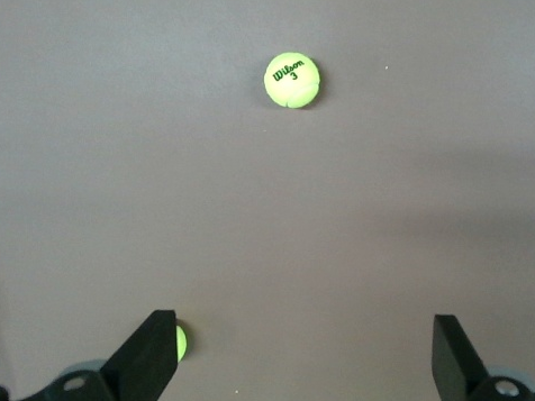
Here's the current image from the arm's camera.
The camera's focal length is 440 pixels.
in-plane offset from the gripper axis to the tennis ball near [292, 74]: 38 mm left, 149 mm up
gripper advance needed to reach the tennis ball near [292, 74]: 371 mm
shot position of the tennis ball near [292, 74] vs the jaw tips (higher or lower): higher
